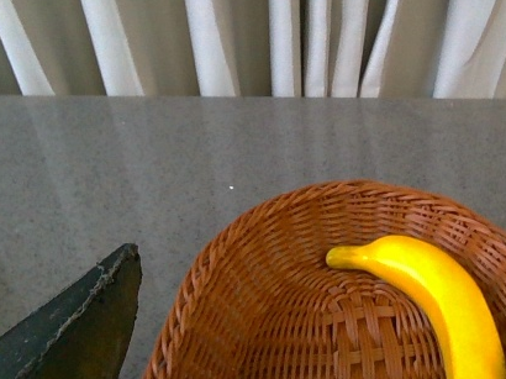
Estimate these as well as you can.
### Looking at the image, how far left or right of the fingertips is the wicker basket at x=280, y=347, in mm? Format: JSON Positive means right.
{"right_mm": -24}

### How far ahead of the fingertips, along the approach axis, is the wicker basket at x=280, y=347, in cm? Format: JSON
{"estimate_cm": 14.8}

